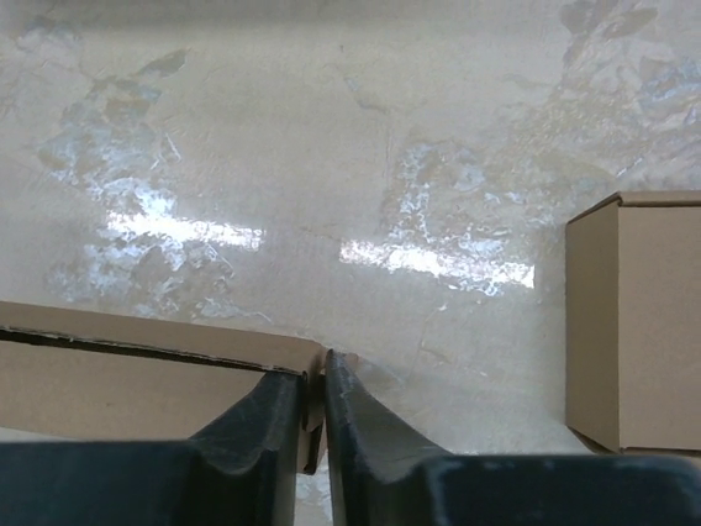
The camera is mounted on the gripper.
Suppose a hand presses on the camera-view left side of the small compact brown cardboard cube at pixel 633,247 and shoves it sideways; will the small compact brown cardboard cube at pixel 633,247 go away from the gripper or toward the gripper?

away from the gripper

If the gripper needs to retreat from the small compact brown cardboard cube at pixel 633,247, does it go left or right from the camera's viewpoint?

left

